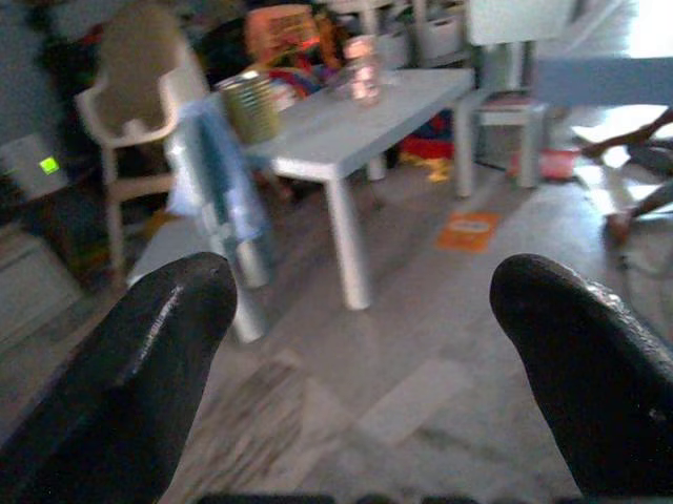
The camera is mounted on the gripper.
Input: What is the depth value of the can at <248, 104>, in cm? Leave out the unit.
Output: 114.9
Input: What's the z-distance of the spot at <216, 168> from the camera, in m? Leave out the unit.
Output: 0.986
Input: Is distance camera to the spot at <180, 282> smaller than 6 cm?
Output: no
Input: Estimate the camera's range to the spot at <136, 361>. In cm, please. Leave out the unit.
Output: 6.0
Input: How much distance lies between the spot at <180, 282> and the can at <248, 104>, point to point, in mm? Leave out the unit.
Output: 1166
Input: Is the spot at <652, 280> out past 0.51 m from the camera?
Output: yes
